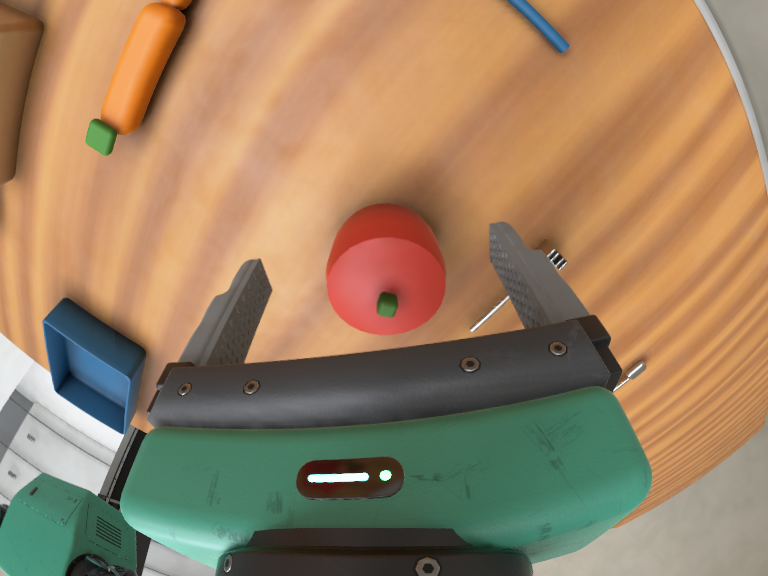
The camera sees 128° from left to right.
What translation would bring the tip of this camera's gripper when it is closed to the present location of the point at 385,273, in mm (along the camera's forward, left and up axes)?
(49, -5, -6)

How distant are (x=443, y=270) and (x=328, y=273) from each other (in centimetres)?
7.6

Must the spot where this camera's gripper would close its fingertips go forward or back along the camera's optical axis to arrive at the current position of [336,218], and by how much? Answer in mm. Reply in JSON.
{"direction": "forward", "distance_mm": 100}

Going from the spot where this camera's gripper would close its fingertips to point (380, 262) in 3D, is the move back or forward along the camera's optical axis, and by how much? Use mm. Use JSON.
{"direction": "forward", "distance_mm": 46}

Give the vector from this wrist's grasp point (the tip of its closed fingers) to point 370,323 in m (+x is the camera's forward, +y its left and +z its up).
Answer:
(0.073, 0.005, -0.039)

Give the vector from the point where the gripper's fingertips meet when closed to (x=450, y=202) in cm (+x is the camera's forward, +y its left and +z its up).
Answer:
(9.4, -5.6, 5.1)

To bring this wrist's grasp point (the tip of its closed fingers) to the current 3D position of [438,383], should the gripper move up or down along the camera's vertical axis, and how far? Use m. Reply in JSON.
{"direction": "down", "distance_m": 0.034}

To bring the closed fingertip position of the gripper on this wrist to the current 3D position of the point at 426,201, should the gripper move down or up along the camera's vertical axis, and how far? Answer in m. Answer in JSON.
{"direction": "up", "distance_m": 0.052}

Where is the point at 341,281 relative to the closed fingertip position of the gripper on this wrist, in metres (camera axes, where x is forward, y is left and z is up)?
(0.057, 0.023, -0.011)

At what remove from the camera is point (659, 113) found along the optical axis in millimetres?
204

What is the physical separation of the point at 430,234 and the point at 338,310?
8.3 centimetres

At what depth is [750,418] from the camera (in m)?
0.645

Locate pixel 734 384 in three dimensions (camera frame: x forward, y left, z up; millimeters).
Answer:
(472, -801, -221)

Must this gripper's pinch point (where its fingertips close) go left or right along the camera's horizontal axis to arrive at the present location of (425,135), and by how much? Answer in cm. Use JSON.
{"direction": "right", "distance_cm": 3.4}

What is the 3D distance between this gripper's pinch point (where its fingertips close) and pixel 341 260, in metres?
0.056

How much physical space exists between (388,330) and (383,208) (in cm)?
8.8

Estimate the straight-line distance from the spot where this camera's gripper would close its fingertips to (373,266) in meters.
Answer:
0.047

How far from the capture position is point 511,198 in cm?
25.5

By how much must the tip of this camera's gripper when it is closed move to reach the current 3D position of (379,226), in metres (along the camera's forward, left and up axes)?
(0.053, -0.002, 0.024)

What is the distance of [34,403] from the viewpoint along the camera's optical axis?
208.4cm
